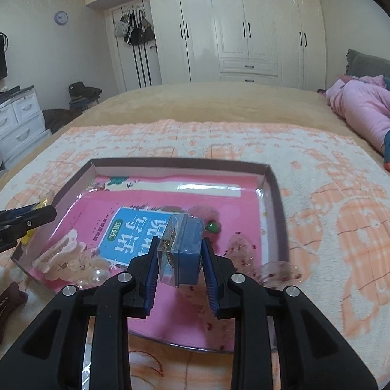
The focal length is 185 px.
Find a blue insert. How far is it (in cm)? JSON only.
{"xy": [183, 249], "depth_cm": 10.0}
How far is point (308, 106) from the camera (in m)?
0.68
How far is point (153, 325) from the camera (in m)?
0.13
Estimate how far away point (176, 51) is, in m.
1.86
